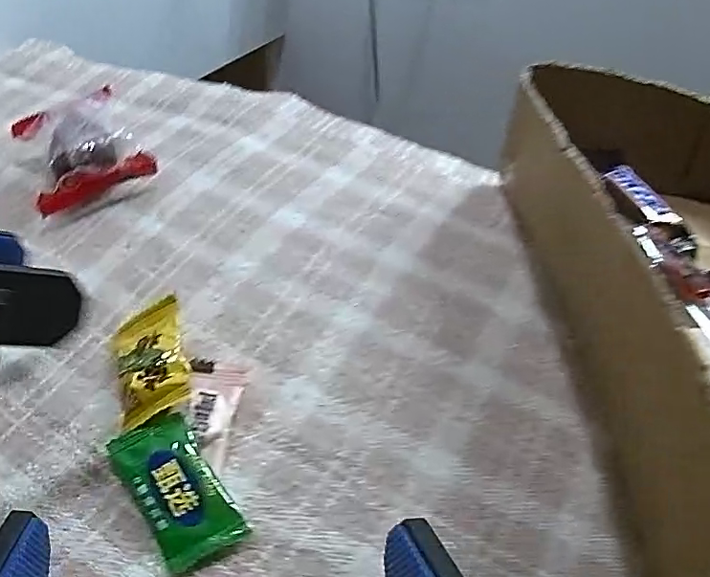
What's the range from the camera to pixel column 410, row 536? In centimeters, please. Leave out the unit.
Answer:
10.5
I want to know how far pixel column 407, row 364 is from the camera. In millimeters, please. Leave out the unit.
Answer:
198
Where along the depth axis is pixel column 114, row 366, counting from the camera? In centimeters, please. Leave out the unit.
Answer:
18.2
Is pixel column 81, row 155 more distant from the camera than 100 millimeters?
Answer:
yes
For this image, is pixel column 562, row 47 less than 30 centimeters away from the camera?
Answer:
no
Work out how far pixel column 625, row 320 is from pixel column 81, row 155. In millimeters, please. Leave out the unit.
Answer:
218
